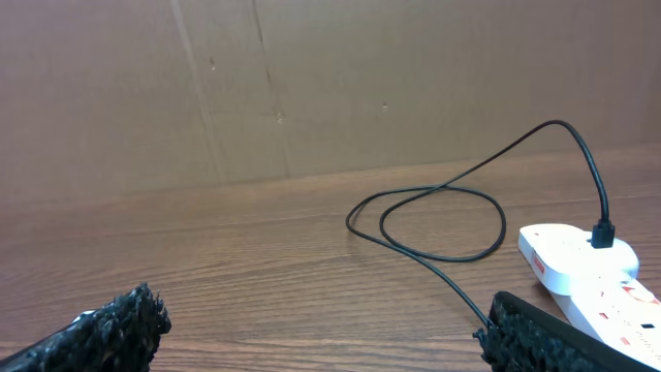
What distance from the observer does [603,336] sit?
0.790ft

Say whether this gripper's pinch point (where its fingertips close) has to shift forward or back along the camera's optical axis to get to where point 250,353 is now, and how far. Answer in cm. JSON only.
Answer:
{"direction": "forward", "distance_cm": 21.2}

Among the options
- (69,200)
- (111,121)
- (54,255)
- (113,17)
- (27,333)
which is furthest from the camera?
(69,200)

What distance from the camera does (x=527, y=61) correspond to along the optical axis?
20.96 inches

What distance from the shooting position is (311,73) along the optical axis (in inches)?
22.81

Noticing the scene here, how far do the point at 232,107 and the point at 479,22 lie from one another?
0.439 metres

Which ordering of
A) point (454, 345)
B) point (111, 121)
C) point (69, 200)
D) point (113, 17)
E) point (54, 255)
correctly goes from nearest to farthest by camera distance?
point (454, 345)
point (54, 255)
point (113, 17)
point (111, 121)
point (69, 200)

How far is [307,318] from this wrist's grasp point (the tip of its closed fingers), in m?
0.258

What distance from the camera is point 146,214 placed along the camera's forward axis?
612 mm

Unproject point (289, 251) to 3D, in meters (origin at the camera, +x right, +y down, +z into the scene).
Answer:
(-0.050, 0.088, 0.440)

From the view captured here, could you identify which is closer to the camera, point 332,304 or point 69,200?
point 332,304

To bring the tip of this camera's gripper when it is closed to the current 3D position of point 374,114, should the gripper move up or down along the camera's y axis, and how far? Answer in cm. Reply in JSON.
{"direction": "up", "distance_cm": 15.9}

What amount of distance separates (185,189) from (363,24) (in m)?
0.467

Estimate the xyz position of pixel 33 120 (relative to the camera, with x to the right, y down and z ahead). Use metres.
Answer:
(-0.600, -0.131, 0.678)

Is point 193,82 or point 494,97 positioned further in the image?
point 193,82

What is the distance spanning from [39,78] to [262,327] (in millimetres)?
674

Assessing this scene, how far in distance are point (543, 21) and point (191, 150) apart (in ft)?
2.122

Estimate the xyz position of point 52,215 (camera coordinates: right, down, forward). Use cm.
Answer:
(-56.5, 6.3, 68.0)

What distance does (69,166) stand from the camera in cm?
71.3

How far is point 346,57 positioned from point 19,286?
0.593 m

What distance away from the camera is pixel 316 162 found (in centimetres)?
64.3

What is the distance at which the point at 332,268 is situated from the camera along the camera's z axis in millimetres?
397

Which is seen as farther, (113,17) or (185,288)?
(113,17)

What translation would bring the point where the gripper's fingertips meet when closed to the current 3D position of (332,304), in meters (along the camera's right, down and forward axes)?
(0.005, 0.089, 0.251)

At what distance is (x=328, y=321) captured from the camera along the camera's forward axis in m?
0.326

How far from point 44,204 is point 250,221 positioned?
0.563 meters

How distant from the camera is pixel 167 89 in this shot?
2.033 ft
